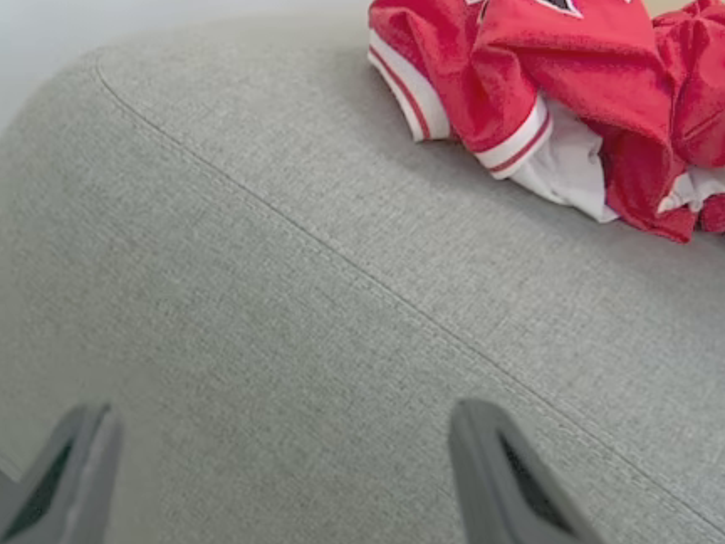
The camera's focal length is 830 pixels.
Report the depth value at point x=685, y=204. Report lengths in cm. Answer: That's 41.4 cm.
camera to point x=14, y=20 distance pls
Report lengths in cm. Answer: Maybe 61.1 cm.
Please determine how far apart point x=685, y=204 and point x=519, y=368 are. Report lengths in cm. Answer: Roughly 14.2 cm.
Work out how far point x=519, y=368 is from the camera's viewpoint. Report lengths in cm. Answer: It's about 33.1 cm away.
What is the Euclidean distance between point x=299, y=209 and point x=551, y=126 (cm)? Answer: Somewhere around 12.6 cm.
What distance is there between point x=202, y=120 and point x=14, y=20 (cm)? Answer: About 33.3 cm apart.
